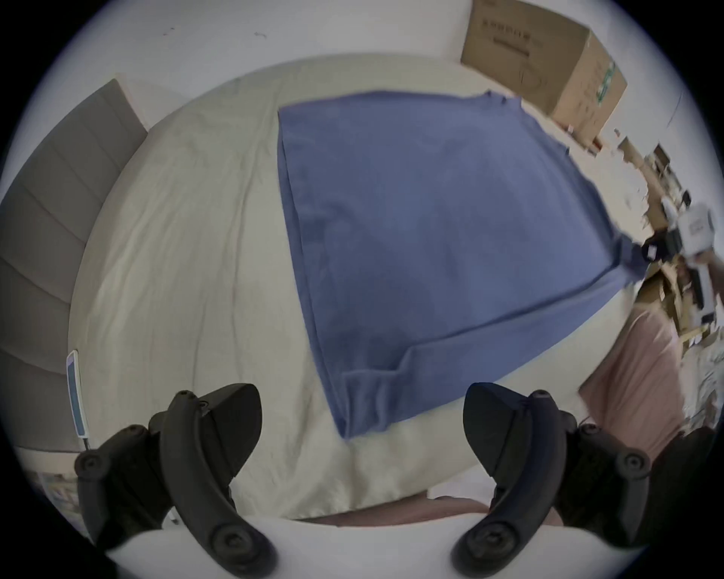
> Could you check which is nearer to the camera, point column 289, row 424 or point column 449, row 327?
Point column 289, row 424
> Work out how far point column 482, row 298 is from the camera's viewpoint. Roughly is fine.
171 millimeters
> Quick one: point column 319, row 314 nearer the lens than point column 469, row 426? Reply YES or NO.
NO
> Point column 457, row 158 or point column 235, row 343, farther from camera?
Point column 457, row 158
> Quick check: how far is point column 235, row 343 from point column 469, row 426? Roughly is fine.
171 millimeters
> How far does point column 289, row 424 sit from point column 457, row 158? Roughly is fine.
340 millimeters
